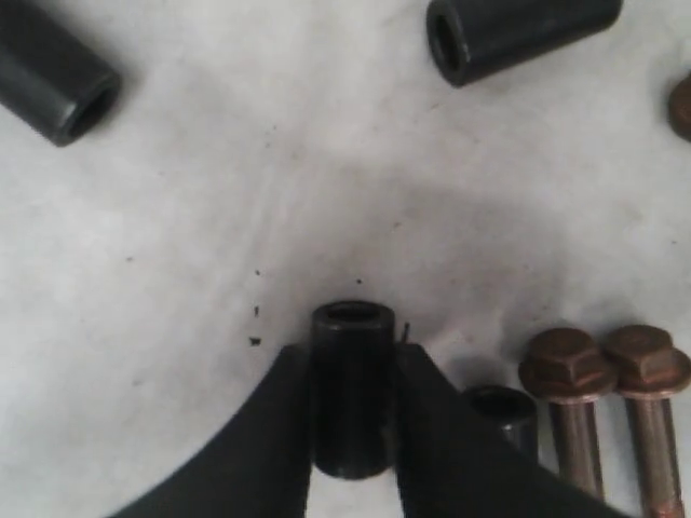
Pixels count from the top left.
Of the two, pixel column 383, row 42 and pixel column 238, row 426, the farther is pixel column 383, row 42.
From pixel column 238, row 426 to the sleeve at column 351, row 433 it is 31 mm.
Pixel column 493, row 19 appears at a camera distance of 99 mm.
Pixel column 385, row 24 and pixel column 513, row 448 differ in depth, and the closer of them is pixel column 513, row 448.
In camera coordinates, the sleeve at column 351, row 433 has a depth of 106 mm.
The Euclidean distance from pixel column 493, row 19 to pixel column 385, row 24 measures 23 mm.
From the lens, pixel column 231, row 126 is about 110 mm away.
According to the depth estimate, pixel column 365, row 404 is 106 mm from the camera.
